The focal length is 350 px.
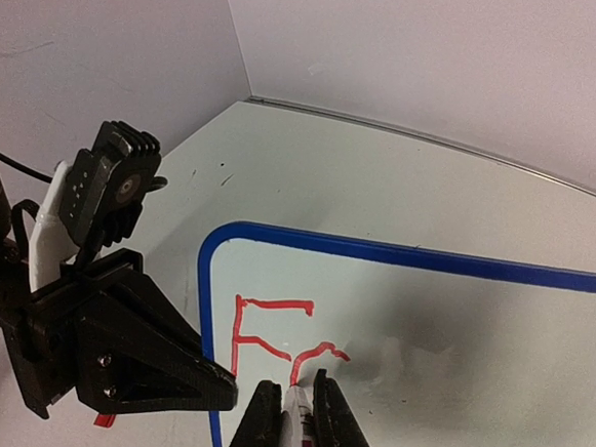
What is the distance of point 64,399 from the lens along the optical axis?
28.2 centimetres

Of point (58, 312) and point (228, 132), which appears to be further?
point (228, 132)

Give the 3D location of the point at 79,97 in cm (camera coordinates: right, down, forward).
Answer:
(-30.8, -17.6, 41.2)

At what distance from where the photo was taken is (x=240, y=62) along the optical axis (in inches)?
24.96

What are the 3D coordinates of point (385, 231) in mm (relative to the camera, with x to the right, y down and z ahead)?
(94, 8, 373)

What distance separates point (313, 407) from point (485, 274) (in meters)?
0.067

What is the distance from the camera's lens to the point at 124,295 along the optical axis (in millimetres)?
164

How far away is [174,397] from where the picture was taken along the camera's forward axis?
0.491 feet

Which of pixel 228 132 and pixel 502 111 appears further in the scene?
pixel 228 132

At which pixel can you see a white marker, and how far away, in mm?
(300,418), 78 mm

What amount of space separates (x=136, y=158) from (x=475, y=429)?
17.6 cm

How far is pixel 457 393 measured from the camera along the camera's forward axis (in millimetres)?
112

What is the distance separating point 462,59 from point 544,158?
17.8 centimetres

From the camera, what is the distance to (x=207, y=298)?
14.5cm

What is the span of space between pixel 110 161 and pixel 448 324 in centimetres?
13.9

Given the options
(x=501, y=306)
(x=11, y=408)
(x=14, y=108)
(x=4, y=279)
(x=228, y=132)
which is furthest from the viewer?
(x=228, y=132)

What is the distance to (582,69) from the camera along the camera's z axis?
0.295 m

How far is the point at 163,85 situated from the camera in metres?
0.521
